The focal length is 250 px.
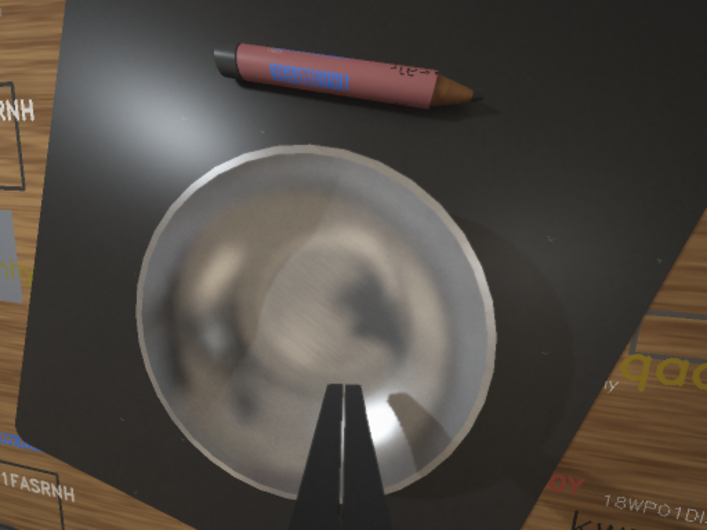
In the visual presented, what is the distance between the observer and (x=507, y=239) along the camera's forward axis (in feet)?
0.40

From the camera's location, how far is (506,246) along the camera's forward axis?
0.12 meters

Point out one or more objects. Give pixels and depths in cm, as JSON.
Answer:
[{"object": "marker", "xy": [340, 76], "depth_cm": 11.1}, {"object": "bowl", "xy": [312, 312], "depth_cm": 13.7}]

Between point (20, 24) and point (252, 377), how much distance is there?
251 millimetres

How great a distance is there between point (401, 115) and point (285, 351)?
14.0 centimetres

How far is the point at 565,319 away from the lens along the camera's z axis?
12.2 cm

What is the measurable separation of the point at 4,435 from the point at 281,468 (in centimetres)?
25.0

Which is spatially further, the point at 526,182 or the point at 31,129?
the point at 31,129

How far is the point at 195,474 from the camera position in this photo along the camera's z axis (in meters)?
0.17

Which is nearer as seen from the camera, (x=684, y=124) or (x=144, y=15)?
(x=684, y=124)

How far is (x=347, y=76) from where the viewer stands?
4.34 inches

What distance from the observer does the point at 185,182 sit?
14.3 cm

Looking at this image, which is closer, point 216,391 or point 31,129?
point 216,391

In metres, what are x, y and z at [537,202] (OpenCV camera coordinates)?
(0.088, -0.030, 0.118)

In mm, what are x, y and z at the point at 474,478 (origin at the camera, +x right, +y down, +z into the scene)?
(68, 121, 140)

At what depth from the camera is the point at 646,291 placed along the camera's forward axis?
0.380 ft

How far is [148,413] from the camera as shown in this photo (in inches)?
6.59

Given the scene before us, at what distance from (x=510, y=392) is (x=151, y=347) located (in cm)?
18.1
